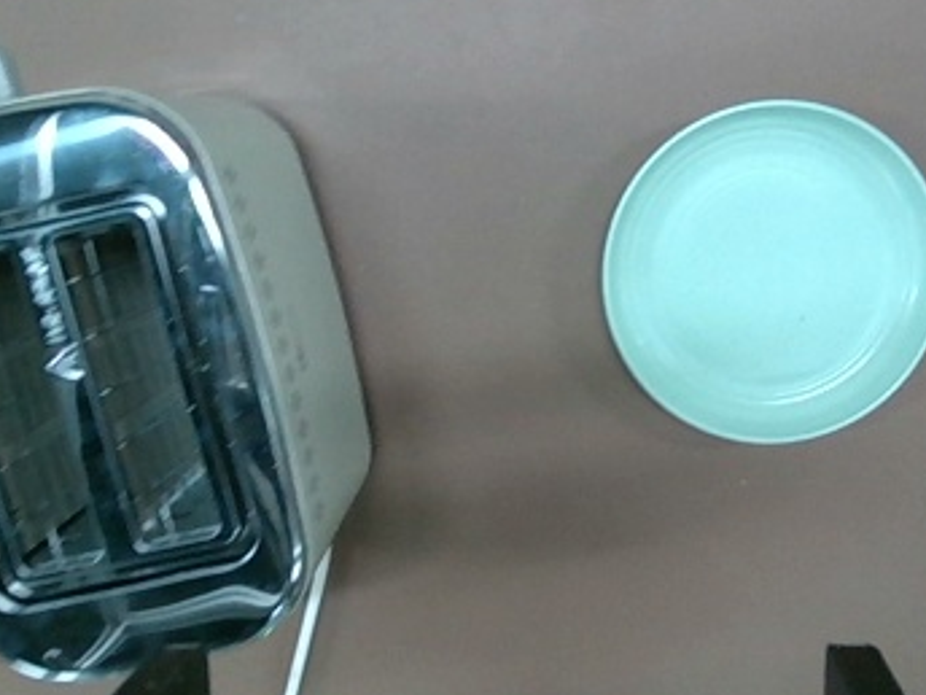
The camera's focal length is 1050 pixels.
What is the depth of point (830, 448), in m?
0.638
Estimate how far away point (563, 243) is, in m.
0.613
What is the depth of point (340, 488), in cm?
53.0
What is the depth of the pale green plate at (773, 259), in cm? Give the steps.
Actual size: about 19.7 cm
Edges: (700, 121), (849, 420)
Apparent size = sqrt((849 - 700)^2 + (420 - 121)^2) = 334 px
Distance from the camera = focal length * actual size / apparent size = 1050 * 19.7 / 334 = 61.9 cm
